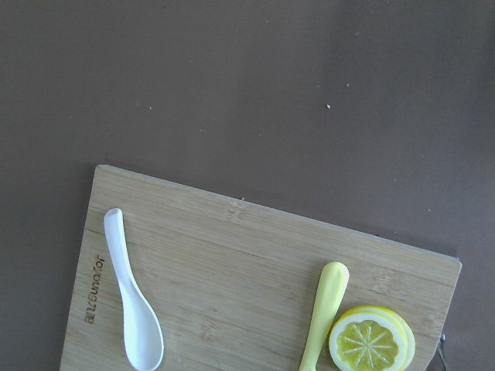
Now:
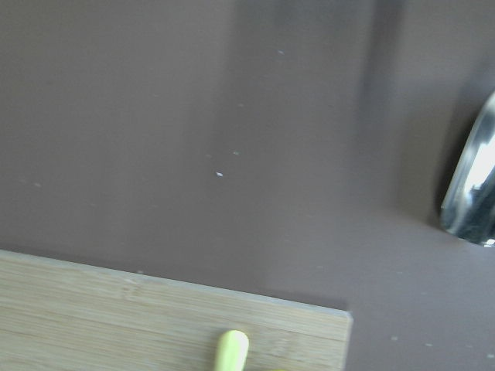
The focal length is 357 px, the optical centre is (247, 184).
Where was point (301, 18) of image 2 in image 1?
out of view
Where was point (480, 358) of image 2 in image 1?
out of view
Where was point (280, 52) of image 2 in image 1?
out of view
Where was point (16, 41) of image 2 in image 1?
out of view
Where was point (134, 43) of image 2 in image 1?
out of view
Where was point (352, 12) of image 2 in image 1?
out of view
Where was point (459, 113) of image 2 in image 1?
out of view
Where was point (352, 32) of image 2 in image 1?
out of view
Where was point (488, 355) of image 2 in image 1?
out of view
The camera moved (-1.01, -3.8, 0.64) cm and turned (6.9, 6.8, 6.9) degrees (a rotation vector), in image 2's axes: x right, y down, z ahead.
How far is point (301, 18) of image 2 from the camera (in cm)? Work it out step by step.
Match in image 1: out of view, so can't triangulate
Depth ≈ 31.7 cm
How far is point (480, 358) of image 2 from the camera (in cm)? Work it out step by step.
Match in image 1: out of view, so can't triangulate
Depth ≈ 29.1 cm
